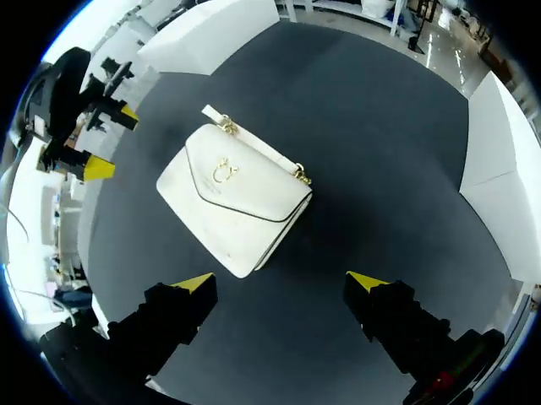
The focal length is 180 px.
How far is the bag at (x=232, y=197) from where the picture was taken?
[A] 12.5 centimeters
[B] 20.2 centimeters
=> B
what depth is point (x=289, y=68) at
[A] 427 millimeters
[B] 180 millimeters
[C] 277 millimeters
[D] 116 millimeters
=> C
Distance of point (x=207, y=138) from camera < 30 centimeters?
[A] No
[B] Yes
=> B
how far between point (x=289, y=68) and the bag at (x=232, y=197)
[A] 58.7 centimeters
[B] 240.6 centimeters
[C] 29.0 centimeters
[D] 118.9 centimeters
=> C
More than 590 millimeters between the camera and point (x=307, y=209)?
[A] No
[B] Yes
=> A
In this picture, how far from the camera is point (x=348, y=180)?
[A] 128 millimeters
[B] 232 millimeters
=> B
